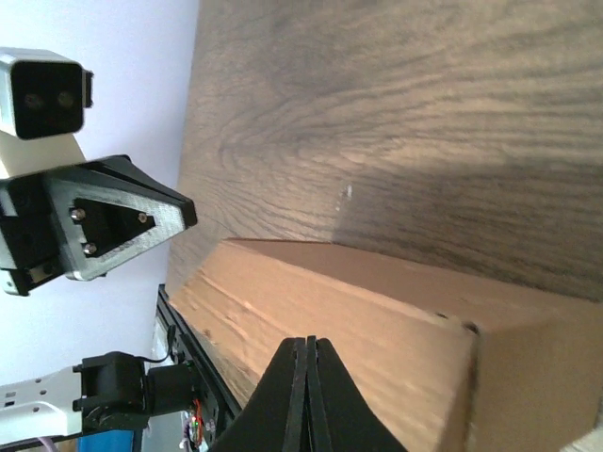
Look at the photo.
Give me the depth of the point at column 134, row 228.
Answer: 22.2 cm
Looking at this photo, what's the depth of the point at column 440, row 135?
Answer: 21.3 cm
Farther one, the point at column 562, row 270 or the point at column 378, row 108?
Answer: The point at column 378, row 108
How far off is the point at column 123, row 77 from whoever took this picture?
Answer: 67.5 cm
